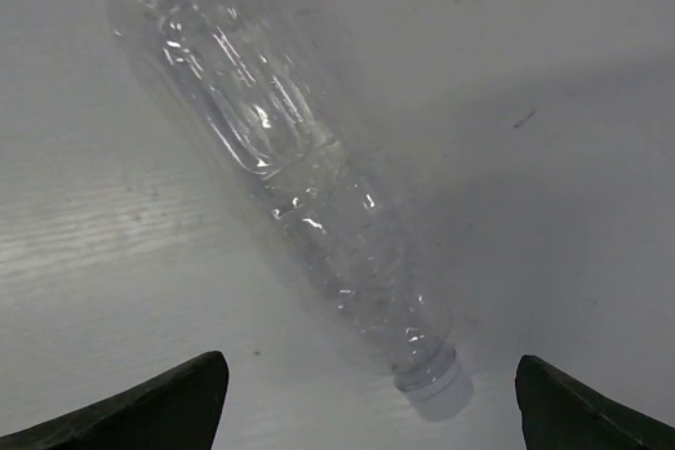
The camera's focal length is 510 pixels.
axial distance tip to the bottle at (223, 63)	5 inches
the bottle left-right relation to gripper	left
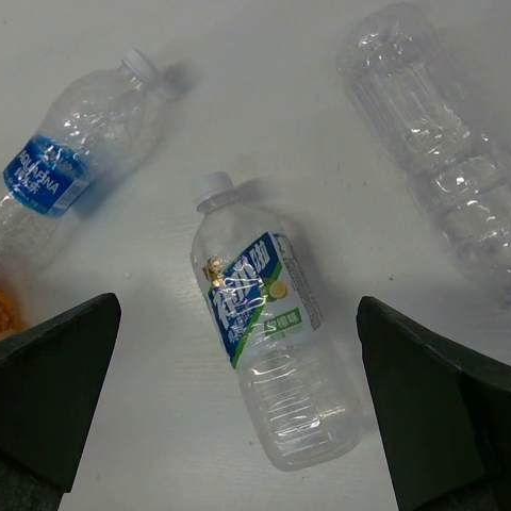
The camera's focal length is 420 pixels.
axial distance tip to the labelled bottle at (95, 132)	8 inches
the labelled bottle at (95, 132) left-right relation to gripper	left
